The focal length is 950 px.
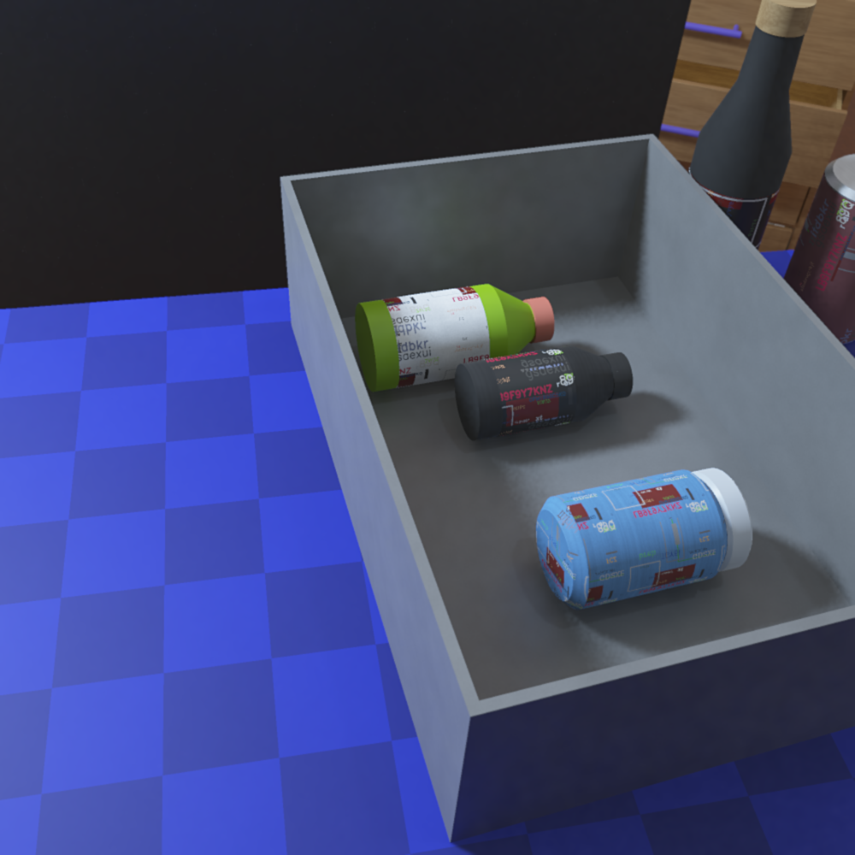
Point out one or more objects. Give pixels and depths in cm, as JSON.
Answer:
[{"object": "bottle", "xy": [537, 389], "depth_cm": 58.4}]

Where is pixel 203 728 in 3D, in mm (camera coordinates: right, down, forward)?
(-110, 148, 470)

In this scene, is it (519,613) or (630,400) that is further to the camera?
(630,400)

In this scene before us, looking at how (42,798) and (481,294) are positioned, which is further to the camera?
(481,294)

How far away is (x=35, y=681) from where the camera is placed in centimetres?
48.3

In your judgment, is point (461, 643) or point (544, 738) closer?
point (544, 738)

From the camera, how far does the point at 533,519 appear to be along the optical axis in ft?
1.860

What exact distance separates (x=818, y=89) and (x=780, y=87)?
1.402 metres

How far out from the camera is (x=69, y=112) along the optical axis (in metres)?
0.950

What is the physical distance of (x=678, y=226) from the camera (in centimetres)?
64.0

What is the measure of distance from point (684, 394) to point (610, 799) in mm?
293

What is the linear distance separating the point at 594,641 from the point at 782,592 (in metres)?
0.116

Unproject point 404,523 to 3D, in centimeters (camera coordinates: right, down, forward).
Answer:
(-1.0, 4.1, 41.2)

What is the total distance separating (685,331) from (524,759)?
0.359m

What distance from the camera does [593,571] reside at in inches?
19.05

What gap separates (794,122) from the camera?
1610mm

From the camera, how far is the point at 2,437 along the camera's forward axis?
1.963ft

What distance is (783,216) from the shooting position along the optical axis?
1.865m
